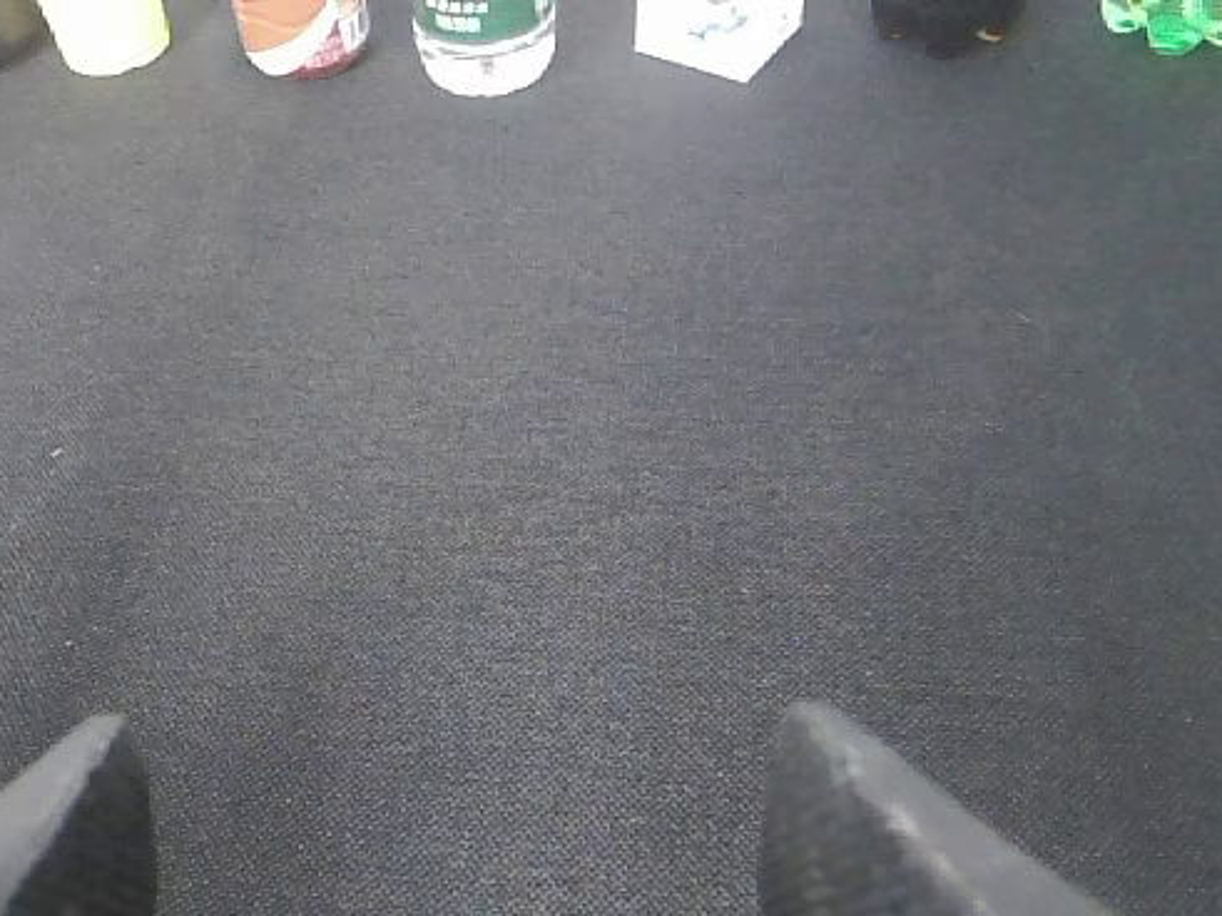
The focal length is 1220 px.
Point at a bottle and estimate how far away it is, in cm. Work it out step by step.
Pixel: (481, 48)
Opposite edges: (419, 48), (553, 48)
Span in pixels = 553 - 419 = 134 px
Actual span ~ 5.4 cm
Distance = focal length * actual span / span in pixels = 1220 * 5.4 / 134 = 49.2 cm
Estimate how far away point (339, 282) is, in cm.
43.4
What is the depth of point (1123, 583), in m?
0.326
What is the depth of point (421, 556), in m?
0.352
